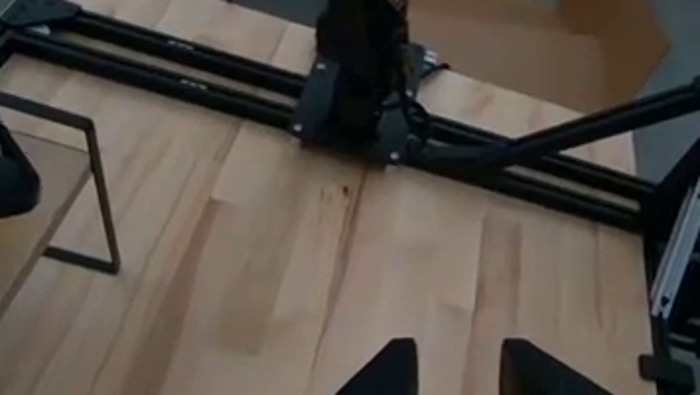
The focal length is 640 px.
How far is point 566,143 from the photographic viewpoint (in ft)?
2.132

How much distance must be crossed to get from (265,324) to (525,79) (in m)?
1.279

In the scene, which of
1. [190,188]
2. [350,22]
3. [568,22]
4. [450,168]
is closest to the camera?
[350,22]

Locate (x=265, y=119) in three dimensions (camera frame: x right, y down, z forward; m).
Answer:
(-0.090, -0.083, 0.720)

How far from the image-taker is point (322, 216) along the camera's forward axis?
2.151 ft

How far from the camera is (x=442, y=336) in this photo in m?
0.588

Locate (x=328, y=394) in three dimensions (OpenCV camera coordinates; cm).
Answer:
(-1.8, 16.7, 53.4)

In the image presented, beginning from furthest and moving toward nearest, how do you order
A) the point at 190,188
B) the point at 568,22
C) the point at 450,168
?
the point at 568,22 → the point at 450,168 → the point at 190,188

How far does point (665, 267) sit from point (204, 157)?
503mm

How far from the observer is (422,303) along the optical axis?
0.609 metres

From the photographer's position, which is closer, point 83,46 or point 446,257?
point 446,257

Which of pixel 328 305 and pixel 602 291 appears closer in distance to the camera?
pixel 328 305

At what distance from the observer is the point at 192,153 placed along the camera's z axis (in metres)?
0.677

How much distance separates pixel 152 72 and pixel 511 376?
69.1cm

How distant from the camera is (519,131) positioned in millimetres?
796

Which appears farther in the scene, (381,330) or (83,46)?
(83,46)

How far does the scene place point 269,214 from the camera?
64.4cm

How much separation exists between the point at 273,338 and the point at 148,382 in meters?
0.106

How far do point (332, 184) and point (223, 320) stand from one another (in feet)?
0.638

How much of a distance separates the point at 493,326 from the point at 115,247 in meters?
0.350

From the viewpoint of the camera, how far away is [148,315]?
0.554m

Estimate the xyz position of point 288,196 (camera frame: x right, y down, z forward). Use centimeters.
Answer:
(-6.1, 0.0, 66.3)

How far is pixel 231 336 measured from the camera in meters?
0.553
